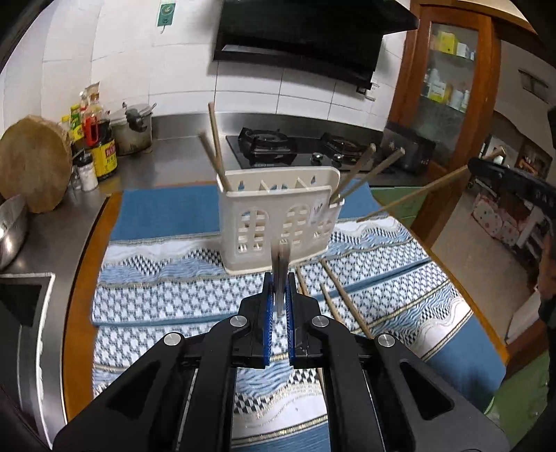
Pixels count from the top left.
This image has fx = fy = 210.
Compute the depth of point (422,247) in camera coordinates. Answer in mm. approx. 437 millimetres
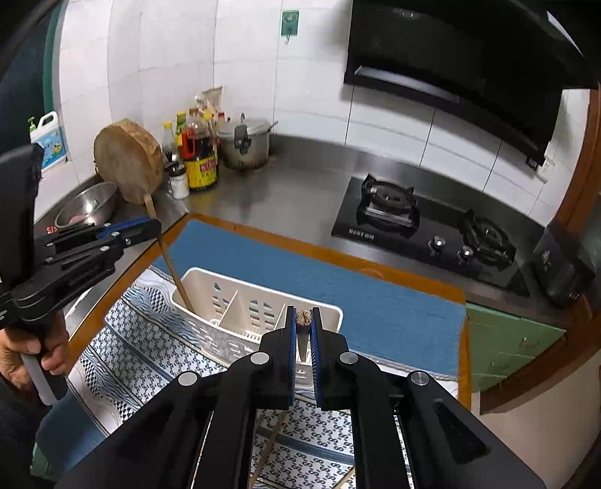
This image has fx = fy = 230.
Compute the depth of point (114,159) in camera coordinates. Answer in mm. approx. 552 millimetres
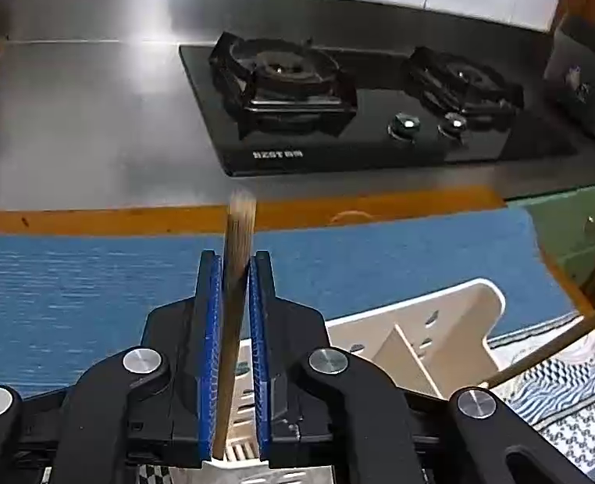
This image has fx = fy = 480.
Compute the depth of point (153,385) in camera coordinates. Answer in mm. approx. 73 millimetres
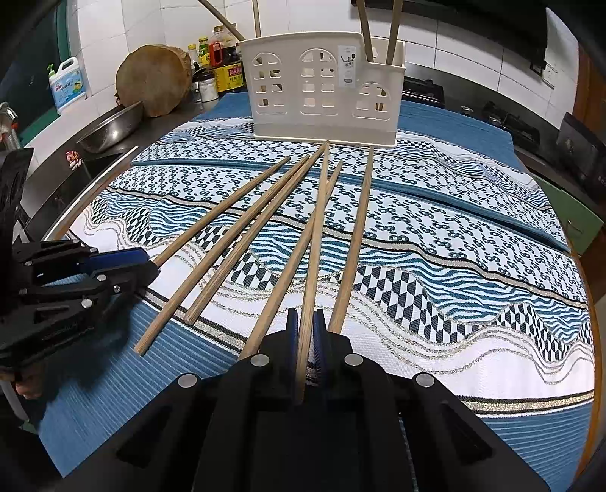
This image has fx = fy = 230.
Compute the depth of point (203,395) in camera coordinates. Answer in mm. approx. 62 millimetres
